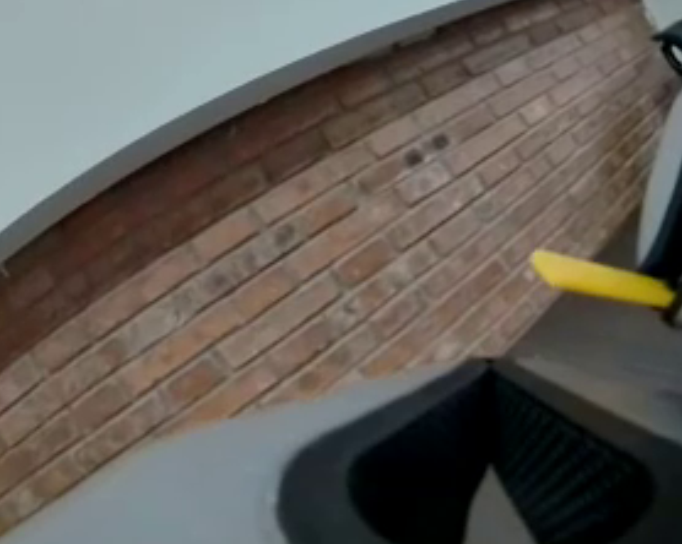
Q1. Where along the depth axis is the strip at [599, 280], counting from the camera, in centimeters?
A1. I'd say 10.5 cm.

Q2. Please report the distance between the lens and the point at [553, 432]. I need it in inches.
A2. Roughly 3.2 in.

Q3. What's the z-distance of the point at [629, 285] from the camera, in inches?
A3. The depth is 4.2 in.

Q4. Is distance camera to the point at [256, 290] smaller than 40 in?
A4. Yes.

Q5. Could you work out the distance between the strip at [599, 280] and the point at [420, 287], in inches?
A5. Roughly 24.1 in in a straight line.

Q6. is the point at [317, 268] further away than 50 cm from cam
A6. Yes.

